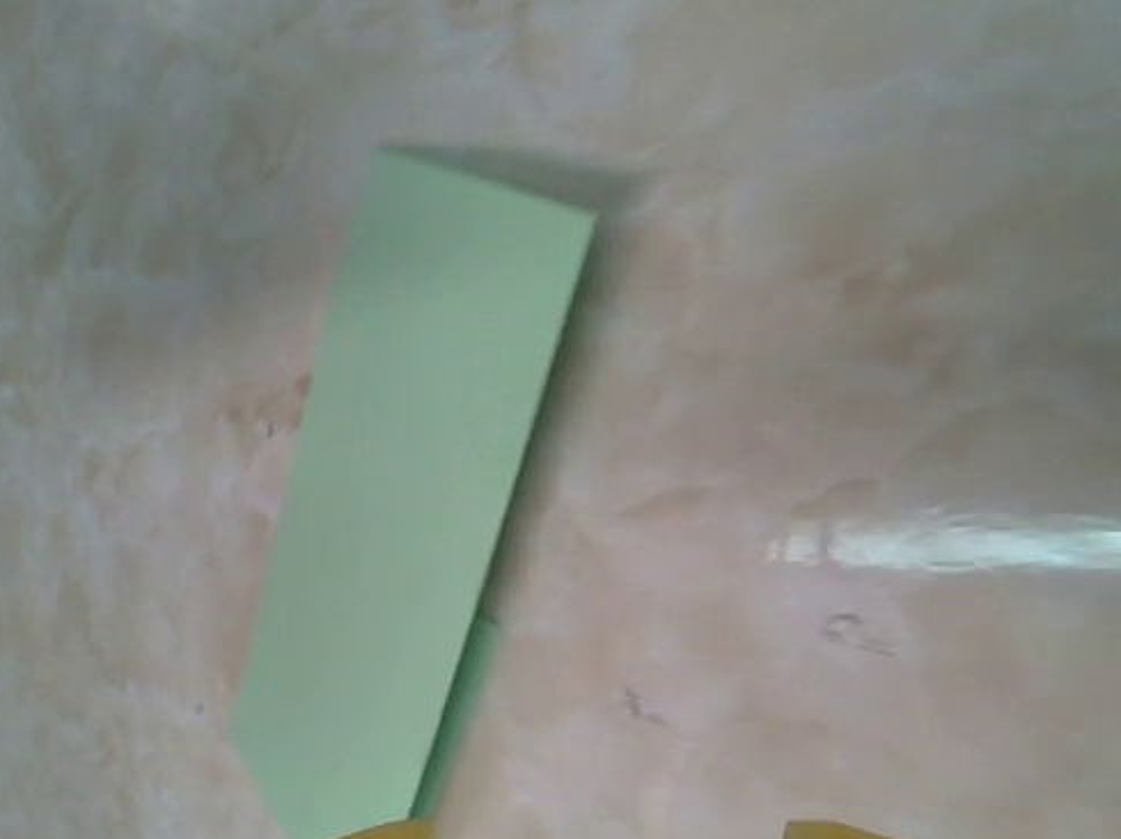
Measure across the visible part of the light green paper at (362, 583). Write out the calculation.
Actual size ≈ 19.7 cm
Opposite edges: (287, 829), (485, 183)
Size in pixels = √((485 − 287)² + (829 − 183)²) = 676 px
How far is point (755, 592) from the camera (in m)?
0.186
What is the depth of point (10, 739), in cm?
38.1
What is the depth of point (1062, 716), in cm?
15.4
